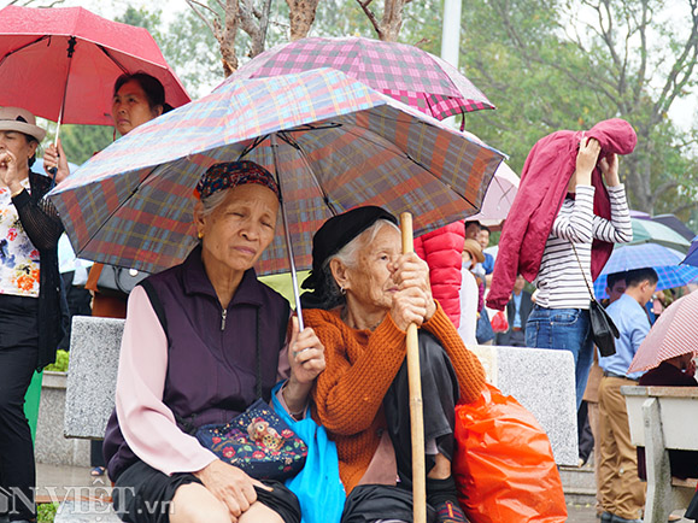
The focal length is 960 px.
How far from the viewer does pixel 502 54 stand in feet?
90.7

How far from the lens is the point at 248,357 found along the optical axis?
3.70 m

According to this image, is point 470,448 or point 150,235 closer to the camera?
point 470,448

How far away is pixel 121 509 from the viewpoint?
3.37 metres

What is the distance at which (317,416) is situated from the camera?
3.64m

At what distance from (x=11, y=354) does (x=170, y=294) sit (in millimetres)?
1822

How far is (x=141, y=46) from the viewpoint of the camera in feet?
18.5

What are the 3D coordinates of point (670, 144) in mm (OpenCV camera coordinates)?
(8178, -2987, 24533)

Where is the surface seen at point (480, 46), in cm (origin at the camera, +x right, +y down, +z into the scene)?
(389, -637, 2848)

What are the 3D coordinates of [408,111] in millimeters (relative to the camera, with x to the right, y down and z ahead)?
(193, -492, 3148)

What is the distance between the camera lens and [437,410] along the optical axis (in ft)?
11.3

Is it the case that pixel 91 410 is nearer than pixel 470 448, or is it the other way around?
pixel 470 448

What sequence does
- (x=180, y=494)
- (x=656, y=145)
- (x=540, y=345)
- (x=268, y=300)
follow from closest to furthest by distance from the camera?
(x=180, y=494), (x=268, y=300), (x=540, y=345), (x=656, y=145)

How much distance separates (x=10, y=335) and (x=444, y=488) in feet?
8.69

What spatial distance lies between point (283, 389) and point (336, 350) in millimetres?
260

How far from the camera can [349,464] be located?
3639mm

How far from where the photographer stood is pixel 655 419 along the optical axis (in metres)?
5.49

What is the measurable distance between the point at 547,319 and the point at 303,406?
245 centimetres

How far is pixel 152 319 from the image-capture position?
11.6 feet

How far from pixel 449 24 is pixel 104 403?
5.92 meters

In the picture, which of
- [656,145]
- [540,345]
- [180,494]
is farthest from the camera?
[656,145]

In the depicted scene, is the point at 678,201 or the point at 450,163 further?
the point at 678,201

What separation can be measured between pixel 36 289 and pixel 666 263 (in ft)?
23.7
